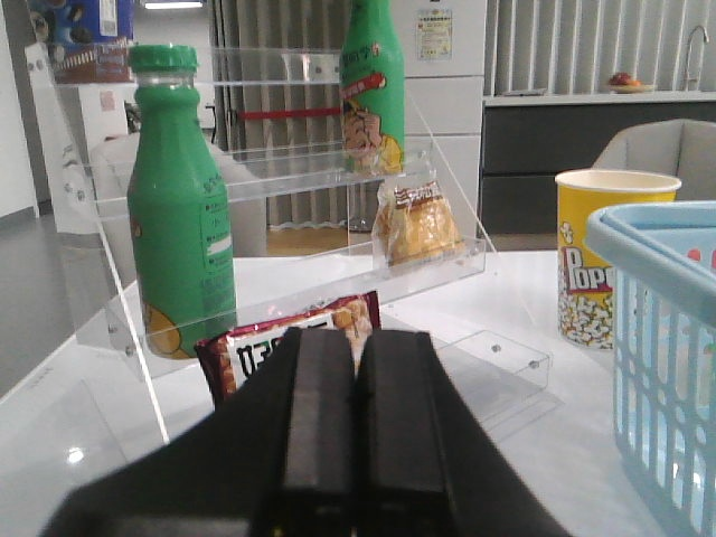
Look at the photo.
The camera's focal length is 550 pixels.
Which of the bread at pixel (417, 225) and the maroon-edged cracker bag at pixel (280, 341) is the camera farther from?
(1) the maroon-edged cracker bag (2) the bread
2
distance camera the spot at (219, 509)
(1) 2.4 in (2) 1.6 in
1
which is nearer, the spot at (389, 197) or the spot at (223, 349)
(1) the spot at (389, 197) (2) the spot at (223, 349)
2
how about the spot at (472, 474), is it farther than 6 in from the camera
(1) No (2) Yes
1
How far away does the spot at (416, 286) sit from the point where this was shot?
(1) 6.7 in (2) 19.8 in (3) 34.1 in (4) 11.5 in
2
